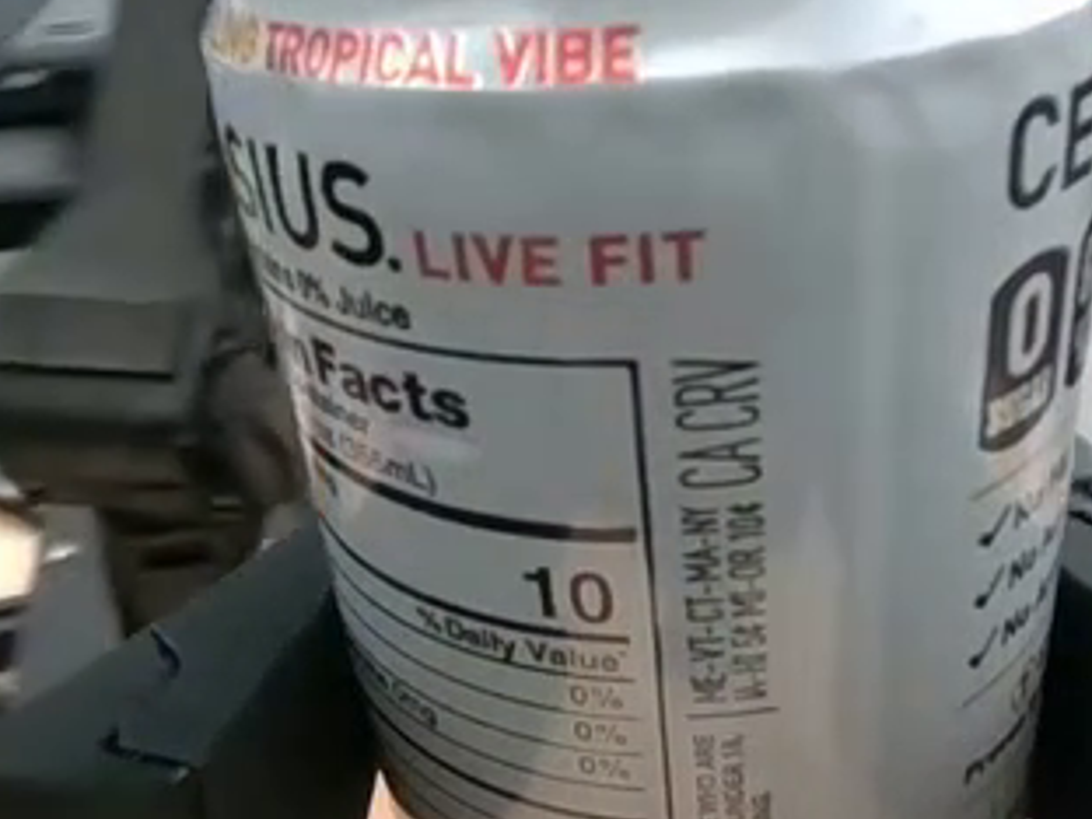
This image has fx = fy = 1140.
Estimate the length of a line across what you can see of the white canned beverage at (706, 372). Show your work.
Physical size ≈ 4.6 cm
Edge pixels: (288, 372), (1083, 372)
Apparent size = 1083 - 288 = 795 px
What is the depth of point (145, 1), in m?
0.37
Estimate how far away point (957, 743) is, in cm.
7.1
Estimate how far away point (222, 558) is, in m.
0.38
